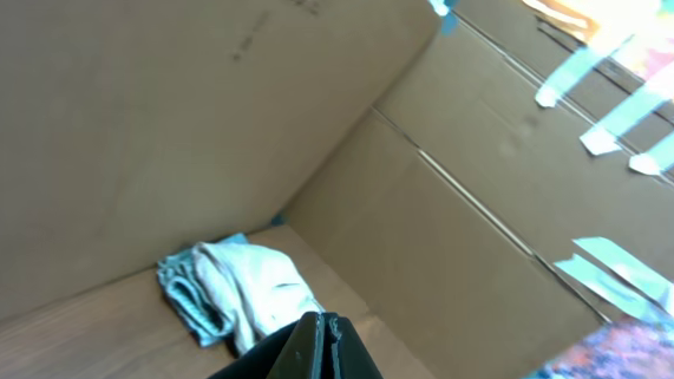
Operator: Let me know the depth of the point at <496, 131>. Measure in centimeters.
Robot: 94.6 cm
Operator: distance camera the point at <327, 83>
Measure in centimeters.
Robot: 74.0 cm
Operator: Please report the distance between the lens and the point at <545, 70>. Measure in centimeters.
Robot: 88.6 cm
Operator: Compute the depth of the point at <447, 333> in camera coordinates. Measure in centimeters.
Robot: 107.2 cm
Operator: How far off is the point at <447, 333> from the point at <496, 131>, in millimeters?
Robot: 565 mm
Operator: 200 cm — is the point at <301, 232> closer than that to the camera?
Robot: Yes
